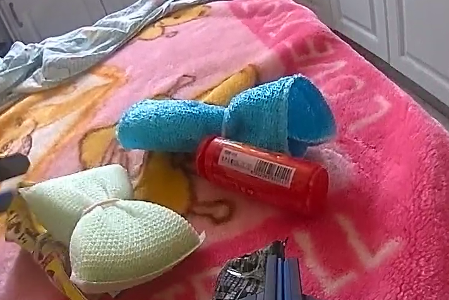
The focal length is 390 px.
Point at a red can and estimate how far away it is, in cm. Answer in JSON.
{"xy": [263, 175], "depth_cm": 24.0}
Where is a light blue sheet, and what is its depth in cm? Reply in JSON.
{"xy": [64, 55], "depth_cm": 54.0}
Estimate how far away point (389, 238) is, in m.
0.212
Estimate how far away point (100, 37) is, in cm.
57.4
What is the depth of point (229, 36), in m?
0.478
